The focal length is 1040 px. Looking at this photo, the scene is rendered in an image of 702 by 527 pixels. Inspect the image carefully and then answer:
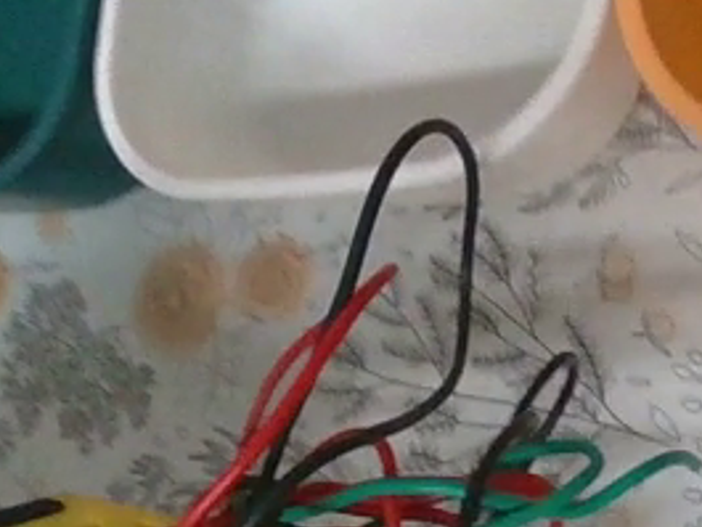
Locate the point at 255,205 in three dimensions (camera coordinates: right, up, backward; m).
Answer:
(-0.032, 0.020, -0.360)

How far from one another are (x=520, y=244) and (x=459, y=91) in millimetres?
54

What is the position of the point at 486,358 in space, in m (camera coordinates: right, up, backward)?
(0.040, -0.028, -0.302)

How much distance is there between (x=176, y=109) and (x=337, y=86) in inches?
2.13

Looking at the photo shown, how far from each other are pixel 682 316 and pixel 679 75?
77 millimetres

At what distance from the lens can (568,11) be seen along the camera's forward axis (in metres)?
0.304

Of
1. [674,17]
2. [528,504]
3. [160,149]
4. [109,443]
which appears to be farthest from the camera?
[109,443]

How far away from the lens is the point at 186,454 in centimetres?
35.6

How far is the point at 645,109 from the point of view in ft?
0.949

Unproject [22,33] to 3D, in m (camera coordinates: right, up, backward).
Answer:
(-0.139, 0.098, -0.443)

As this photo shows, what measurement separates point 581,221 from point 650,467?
71mm

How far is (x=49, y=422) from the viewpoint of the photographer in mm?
395

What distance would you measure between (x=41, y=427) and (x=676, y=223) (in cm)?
24.8

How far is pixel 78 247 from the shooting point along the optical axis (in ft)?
1.325

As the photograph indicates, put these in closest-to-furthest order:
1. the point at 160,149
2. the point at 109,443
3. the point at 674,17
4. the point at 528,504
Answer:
1. the point at 674,17
2. the point at 528,504
3. the point at 160,149
4. the point at 109,443

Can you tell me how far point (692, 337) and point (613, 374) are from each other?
2.4 cm

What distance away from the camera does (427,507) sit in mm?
279

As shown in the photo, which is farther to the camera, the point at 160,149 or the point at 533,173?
the point at 160,149

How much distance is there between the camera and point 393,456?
30.8 cm

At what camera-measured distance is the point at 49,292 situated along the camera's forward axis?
0.409m

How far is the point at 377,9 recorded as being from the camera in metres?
0.343
